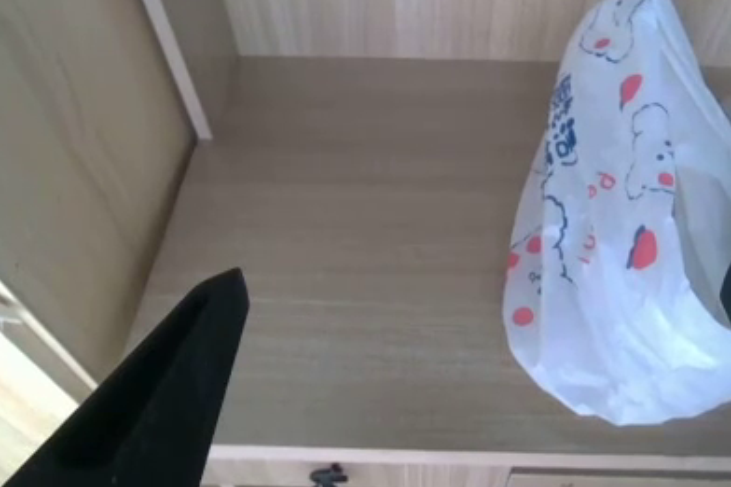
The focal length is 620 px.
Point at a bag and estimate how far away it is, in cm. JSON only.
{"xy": [646, 208], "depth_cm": 40.8}
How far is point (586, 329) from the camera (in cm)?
44.5
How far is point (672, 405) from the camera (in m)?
0.425
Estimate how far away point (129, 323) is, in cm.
54.5
